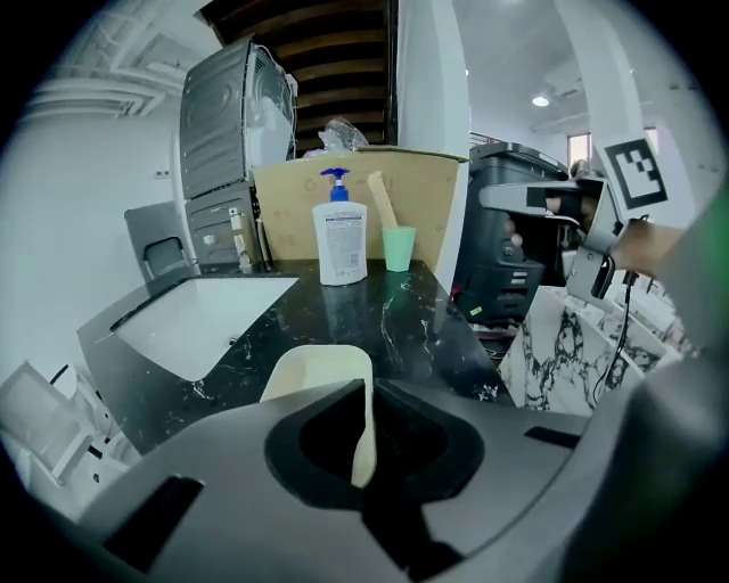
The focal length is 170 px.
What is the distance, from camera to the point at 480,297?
797 millimetres

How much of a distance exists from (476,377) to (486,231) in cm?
81.3

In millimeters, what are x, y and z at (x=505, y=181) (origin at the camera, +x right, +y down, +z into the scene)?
(604, -487, 555)

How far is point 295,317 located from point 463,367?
0.212 metres

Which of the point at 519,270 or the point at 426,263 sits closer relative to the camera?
the point at 426,263

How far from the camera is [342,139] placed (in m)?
0.422

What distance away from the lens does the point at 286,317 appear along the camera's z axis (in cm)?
22.7

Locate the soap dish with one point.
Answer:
(313, 379)

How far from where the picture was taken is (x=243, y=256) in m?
0.424

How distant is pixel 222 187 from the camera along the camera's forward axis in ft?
1.926

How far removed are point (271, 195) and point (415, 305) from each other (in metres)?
0.440

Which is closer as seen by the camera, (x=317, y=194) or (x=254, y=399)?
(x=254, y=399)

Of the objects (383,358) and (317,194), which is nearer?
(383,358)

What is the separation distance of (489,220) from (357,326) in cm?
83.1

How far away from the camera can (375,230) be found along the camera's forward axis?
421 millimetres

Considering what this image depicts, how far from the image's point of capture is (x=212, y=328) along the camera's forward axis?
426 millimetres

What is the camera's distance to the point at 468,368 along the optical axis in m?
0.146

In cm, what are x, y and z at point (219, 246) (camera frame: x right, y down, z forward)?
(-77.2, -24.1, 72.0)
